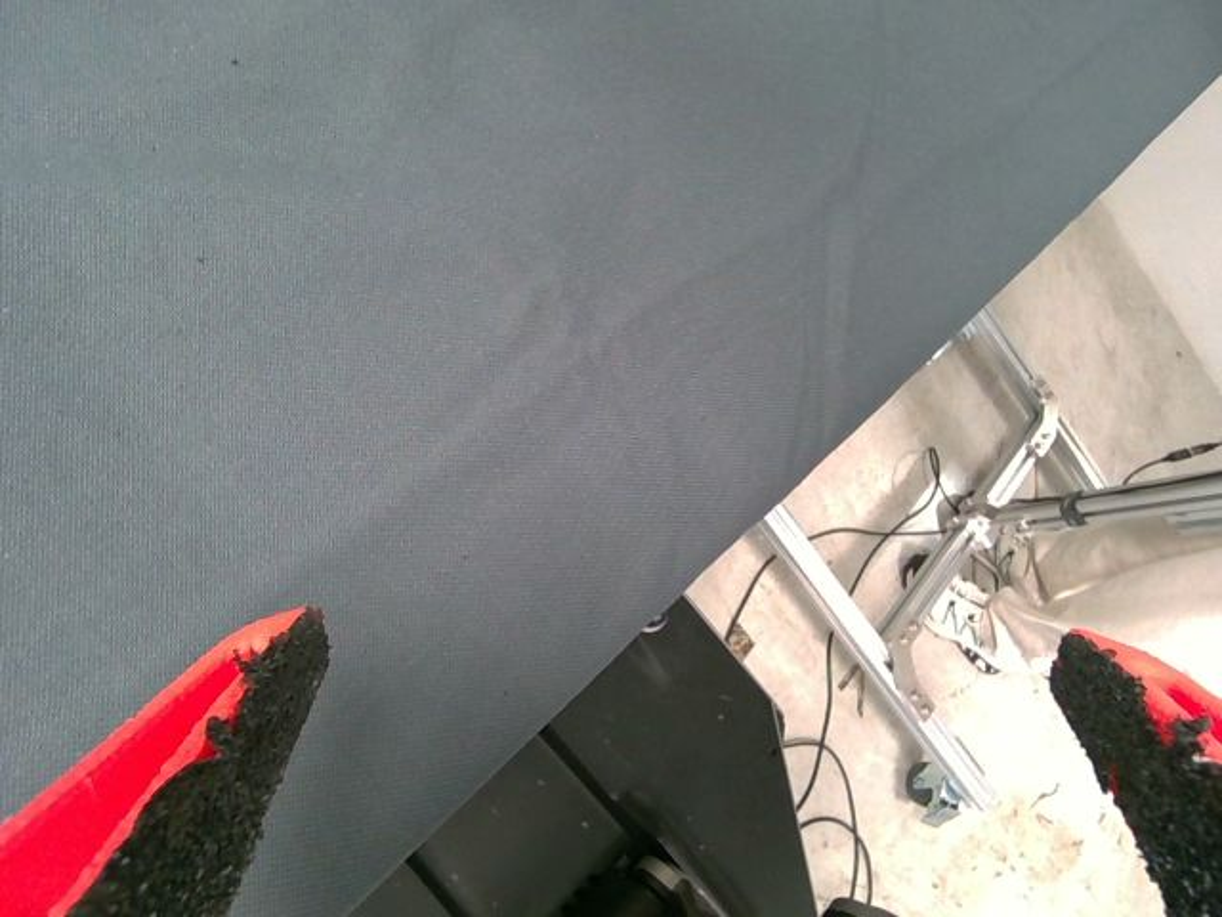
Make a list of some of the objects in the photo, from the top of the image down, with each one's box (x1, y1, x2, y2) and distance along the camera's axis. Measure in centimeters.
1. white cloth: [989, 520, 1222, 693]; 101.2 cm
2. caster wheel: [905, 760, 934, 808]; 116.2 cm

